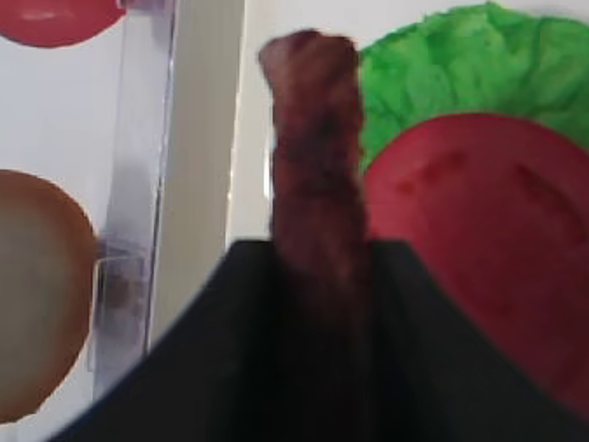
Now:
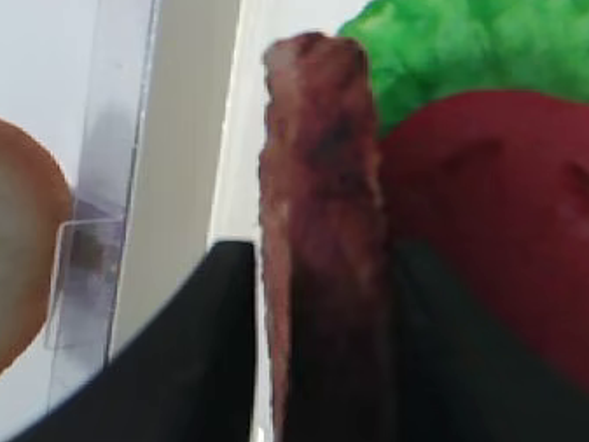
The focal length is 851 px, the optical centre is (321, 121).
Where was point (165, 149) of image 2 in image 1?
[184, 189]
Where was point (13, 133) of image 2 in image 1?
[48, 188]
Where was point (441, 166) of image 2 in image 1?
[419, 176]
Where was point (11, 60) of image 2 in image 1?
[28, 127]
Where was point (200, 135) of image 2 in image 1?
[212, 176]
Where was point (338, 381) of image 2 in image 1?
moved
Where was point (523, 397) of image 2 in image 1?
on the gripper
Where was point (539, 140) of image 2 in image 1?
[490, 149]
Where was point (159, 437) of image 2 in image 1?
on the gripper
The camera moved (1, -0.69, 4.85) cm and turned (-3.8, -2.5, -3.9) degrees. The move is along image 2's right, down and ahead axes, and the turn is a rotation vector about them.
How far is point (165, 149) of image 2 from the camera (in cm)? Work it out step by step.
Match in image 1: (184, 189)
Lens distortion: small
With the camera's turn undone = (184, 189) rotated by (3.8, 2.5, 3.9) degrees = (220, 124)
Parallax in x = 220 - 165 = 55 px
Pixels from centre = 220 - 321 = -101 px
Depth = (focal length × move right - pixels from centre × move ahead) / parallax = (851 × 1 - (-101) × 4.85) / 55 = (851 - (-489.85)) / 55 = 1340.85 / 55 = 24.4 cm
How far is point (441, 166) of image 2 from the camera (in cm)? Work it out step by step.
Match in image 1: (419, 176)
Lens distortion: small
With the camera's turn undone = (419, 176) rotated by (3.8, 2.5, 3.9) degrees = (454, 127)
Parallax in y = 127 - 166 = -39 px
Pixels from centre = 127 - 121 = 6 px
Depth = (focal length × move down - pixels from centre × move ahead) / parallax = (851 × (-0.69) - 6 × 4.85) / (-39) = (-587.19 - 29.1) / (-39) = -616.29 / (-39) = 15.8 cm
